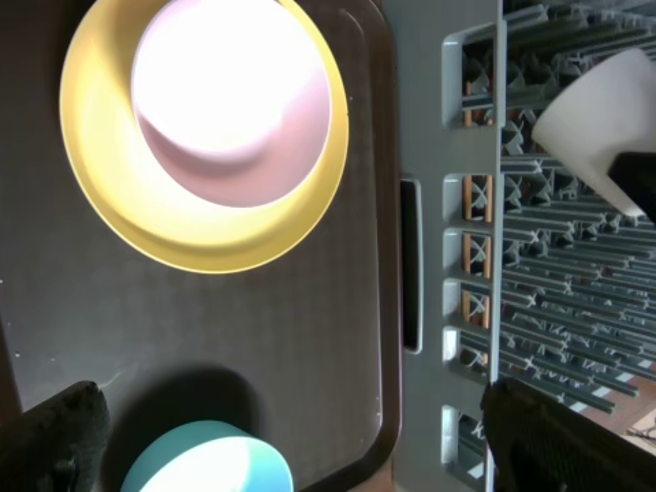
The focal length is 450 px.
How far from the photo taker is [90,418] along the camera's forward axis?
0.09 metres

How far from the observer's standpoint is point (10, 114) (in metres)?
0.22

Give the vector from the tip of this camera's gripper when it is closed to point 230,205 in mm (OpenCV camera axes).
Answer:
(-47, -57, 155)

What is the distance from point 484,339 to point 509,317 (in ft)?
0.57

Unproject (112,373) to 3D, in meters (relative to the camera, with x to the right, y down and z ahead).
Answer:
(-0.136, 0.081, 0.268)

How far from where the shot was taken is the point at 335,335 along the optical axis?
1.213 feet

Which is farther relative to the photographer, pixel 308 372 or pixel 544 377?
pixel 544 377

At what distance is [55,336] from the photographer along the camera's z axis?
246 millimetres

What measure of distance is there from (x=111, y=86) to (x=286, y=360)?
22.6cm

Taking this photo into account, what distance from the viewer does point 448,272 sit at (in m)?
0.35

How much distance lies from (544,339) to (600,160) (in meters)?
0.20

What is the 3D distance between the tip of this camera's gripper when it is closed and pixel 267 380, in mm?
255

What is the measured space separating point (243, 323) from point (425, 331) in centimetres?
15.4

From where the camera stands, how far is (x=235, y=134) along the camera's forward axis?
291 millimetres

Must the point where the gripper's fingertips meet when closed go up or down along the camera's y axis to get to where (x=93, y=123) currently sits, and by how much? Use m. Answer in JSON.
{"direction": "up", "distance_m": 0.102}

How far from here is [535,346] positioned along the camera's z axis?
0.53 metres

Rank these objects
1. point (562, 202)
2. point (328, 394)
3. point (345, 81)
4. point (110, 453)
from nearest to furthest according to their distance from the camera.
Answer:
point (110, 453)
point (345, 81)
point (328, 394)
point (562, 202)

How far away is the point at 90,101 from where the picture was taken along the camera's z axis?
0.23 m

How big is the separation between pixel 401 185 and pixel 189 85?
18.3 centimetres

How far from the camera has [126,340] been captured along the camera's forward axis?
0.888 feet

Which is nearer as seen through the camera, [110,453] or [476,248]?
[110,453]

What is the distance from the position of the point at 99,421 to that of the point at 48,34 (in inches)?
8.84

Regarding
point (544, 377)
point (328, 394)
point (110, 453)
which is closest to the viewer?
point (110, 453)

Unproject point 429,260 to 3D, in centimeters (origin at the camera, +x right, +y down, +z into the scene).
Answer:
(8.0, 1.1, 36.0)

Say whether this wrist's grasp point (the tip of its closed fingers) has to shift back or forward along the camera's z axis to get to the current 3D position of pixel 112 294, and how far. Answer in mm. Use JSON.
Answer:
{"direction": "forward", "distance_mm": 167}

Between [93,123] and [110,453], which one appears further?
[110,453]

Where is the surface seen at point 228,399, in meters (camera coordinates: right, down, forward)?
(-0.073, 0.113, 0.320)
